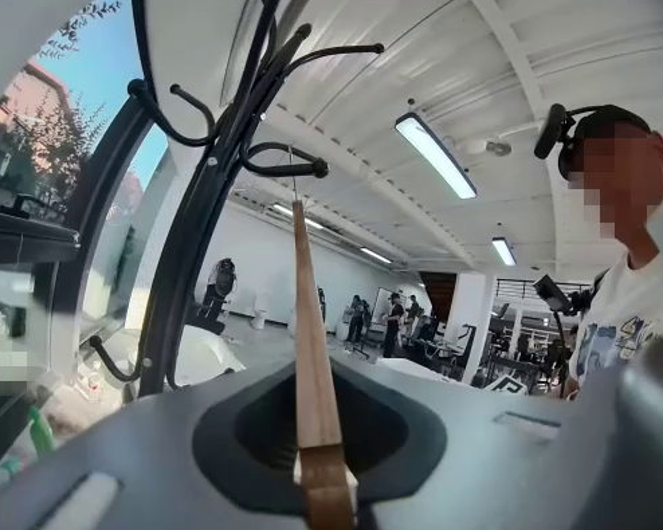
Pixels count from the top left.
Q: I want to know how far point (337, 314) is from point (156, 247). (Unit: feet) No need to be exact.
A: roughly 14 ft
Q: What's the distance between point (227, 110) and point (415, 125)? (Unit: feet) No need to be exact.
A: ~5 ft
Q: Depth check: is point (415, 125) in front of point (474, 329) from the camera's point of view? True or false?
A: true
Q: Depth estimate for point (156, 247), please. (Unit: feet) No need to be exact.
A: Depth: 4 ft.
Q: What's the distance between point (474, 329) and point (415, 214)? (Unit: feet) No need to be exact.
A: They're about 11 ft apart.
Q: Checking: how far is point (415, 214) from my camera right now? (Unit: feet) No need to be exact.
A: The camera is 10 ft from point (415, 214).
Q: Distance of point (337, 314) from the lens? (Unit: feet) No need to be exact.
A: Approximately 16 ft.
